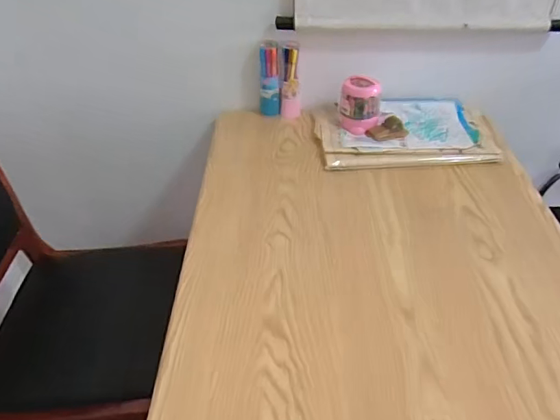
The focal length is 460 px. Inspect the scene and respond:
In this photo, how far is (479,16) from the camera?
948 millimetres

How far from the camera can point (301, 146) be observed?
3.334 feet

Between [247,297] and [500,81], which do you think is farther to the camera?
[500,81]

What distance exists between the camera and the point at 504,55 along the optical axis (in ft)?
3.362

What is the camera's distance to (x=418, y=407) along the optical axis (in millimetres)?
576

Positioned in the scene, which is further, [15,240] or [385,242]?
[15,240]

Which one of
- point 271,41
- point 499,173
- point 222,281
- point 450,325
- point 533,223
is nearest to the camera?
point 450,325

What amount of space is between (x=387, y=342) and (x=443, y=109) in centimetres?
63.1

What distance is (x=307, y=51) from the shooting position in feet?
3.313

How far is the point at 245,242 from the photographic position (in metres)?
0.787

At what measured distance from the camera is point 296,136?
104.2 cm

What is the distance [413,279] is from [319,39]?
0.564 metres

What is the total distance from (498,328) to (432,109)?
1.898 ft

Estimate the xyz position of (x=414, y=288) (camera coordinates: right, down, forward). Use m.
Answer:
(0.215, 0.125, 0.721)

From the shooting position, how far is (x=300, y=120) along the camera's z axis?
42.59 inches

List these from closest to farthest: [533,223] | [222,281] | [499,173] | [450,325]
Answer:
[450,325], [222,281], [533,223], [499,173]

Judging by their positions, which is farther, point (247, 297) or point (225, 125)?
point (225, 125)

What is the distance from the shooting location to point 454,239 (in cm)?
79.8

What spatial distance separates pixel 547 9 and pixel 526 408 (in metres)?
0.817

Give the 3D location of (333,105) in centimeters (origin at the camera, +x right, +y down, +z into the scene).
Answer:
(13.0, -24.9, 108.8)

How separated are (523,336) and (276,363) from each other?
0.358 meters

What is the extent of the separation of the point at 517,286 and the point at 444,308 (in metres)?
0.140

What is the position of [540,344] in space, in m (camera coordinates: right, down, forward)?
(0.376, 0.194, 0.635)
